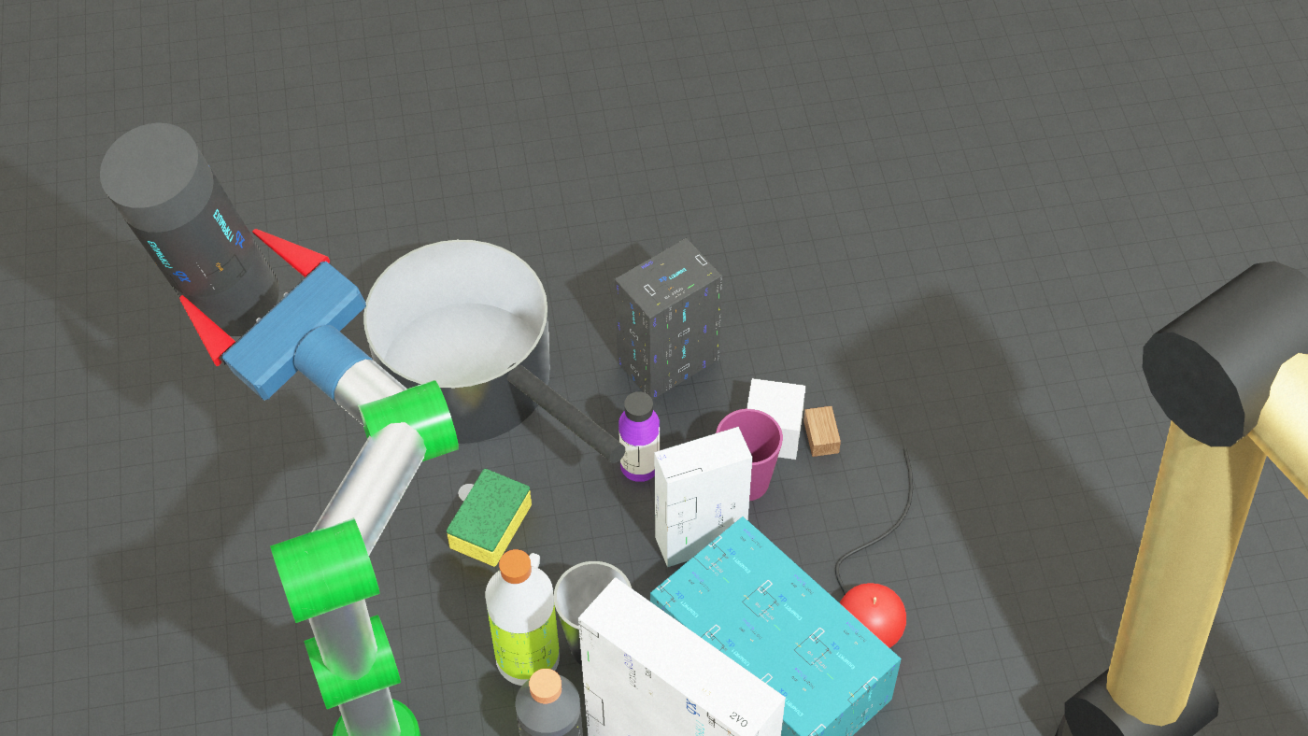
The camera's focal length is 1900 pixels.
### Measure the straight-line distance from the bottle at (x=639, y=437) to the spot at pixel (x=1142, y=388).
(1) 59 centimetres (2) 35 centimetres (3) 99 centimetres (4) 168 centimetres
1

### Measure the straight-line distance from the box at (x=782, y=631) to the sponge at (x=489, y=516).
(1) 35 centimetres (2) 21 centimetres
1

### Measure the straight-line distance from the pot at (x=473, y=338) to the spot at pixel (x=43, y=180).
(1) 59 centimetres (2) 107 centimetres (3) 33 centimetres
1

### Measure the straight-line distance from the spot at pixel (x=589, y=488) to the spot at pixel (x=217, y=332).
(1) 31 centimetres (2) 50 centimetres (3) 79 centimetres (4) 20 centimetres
2

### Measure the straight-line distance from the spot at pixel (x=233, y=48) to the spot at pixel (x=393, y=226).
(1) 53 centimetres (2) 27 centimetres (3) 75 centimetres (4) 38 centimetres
4

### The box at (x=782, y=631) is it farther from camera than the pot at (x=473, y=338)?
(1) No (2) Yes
1

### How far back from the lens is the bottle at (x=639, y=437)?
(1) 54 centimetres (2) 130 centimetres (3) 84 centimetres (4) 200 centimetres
4

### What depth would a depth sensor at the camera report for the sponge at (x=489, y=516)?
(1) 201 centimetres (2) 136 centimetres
1

